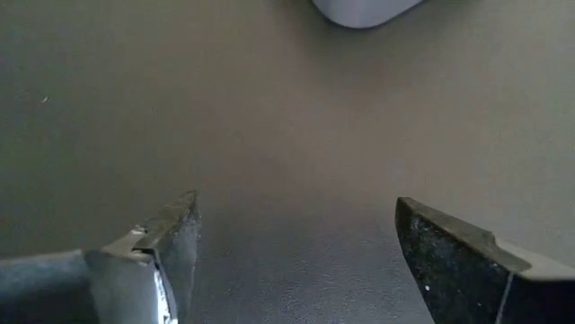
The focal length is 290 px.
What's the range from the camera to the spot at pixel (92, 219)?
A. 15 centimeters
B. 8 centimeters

A.

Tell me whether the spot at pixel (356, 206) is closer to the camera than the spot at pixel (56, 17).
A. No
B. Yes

B.

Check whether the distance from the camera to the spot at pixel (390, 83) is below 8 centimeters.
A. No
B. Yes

A.

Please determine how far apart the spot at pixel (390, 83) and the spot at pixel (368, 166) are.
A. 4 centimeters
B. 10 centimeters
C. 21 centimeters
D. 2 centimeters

A.

